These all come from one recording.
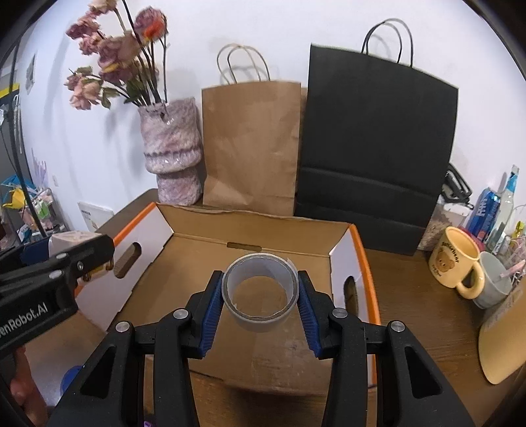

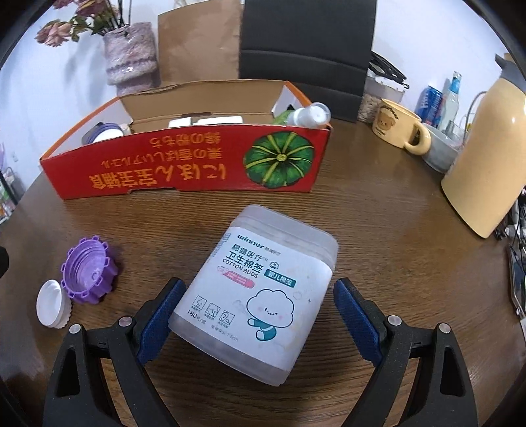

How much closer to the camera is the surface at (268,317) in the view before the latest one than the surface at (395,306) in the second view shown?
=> 0.025 m
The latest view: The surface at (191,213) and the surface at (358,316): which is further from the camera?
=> The surface at (191,213)
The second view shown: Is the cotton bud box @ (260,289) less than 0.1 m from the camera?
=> Yes
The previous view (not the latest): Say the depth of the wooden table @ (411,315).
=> 0.209 m
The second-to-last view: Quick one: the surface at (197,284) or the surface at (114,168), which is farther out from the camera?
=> The surface at (114,168)
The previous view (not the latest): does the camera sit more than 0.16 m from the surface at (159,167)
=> Yes
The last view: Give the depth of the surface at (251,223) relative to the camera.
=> 0.109 m
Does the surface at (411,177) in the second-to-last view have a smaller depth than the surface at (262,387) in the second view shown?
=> No
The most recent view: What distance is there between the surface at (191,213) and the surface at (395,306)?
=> 0.186 m
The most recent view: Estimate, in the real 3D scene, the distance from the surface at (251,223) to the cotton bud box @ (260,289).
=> 0.037 m
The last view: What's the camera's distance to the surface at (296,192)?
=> 0.195 m
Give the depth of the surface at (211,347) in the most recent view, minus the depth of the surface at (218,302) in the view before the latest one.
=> -0.025 m
